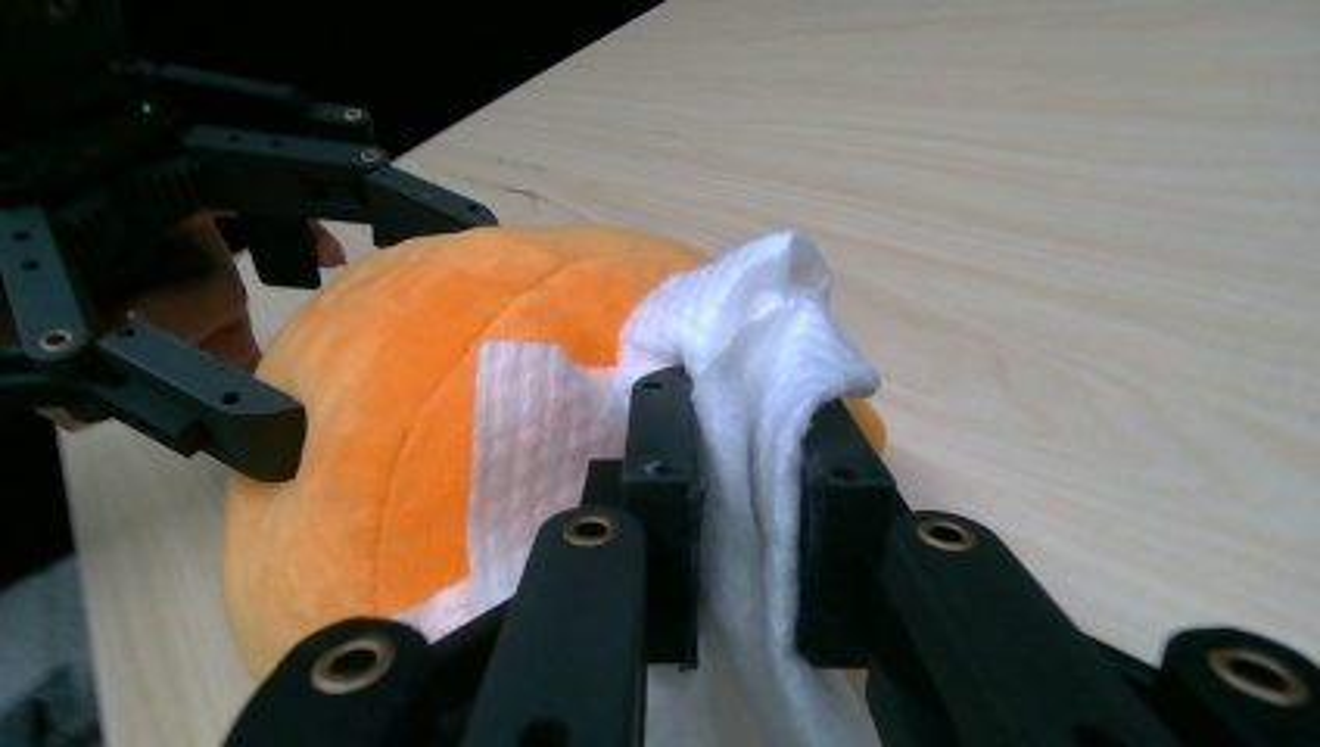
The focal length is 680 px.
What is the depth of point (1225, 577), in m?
0.14
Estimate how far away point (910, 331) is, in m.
0.22
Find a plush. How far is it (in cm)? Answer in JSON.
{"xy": [347, 540], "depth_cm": 11.8}
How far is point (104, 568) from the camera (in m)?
0.25
